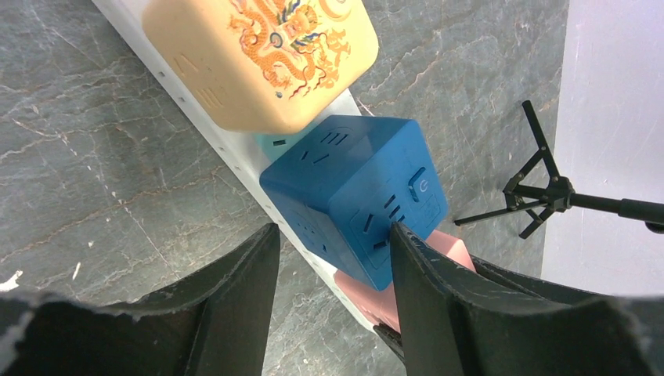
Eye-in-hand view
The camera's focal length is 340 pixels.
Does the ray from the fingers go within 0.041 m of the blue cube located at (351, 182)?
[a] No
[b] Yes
b
